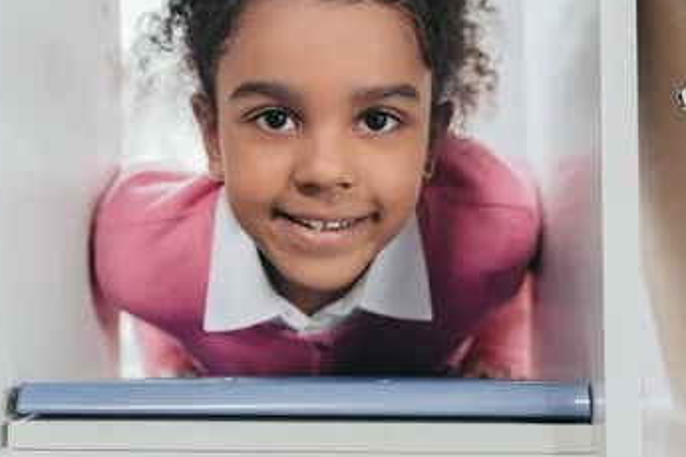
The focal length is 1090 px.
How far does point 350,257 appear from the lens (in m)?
0.93

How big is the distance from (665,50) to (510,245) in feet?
1.06

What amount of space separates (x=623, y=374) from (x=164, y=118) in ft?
1.95

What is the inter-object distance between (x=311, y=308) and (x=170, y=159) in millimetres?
223

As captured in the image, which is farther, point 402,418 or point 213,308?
point 213,308

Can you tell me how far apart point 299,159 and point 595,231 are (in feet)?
0.91

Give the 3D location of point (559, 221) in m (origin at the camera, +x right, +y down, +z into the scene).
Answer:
(0.18, -0.01, 0.90)

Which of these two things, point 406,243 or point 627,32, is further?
point 406,243

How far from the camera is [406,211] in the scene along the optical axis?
943 mm

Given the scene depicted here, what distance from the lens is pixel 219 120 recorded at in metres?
0.95

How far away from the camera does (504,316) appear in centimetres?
106

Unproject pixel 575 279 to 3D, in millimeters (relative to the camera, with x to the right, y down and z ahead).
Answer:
(168, 37, 801)

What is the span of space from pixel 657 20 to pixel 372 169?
0.26 meters

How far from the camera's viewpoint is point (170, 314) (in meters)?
1.05

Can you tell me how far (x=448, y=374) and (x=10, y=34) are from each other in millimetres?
533

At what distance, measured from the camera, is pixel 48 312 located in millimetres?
871

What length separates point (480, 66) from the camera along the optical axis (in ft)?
3.58

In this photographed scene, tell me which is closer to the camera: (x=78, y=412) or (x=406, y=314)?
(x=78, y=412)

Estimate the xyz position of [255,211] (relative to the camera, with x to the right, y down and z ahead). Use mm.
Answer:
(-75, -14, 928)

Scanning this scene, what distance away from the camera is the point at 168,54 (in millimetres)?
1075

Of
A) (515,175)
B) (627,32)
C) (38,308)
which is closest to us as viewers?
(627,32)

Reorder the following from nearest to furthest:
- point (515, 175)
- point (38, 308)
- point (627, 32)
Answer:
point (627, 32) → point (38, 308) → point (515, 175)

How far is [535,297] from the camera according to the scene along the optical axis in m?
1.02
